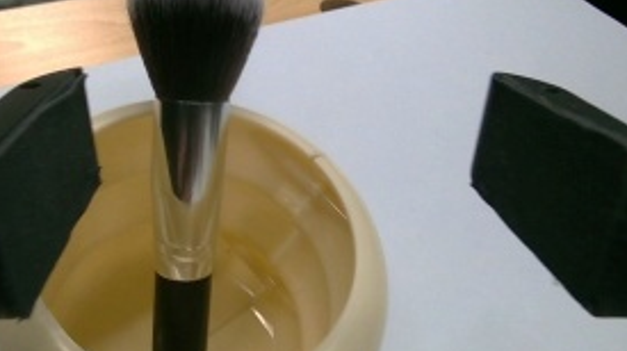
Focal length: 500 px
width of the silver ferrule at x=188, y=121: 17 mm
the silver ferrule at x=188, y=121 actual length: 46 mm
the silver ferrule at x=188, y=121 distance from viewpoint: 123 mm
